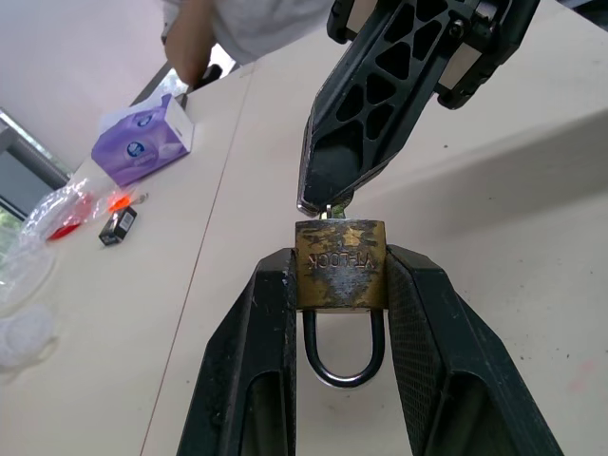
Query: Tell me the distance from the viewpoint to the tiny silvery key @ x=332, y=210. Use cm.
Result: 11.1
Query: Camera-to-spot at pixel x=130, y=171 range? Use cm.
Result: 46.3
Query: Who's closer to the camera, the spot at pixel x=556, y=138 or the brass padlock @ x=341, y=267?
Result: brass padlock @ x=341, y=267
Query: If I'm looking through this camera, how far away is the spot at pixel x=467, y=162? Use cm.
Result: 25.3
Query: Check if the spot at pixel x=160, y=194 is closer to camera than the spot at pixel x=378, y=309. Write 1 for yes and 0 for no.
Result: 0
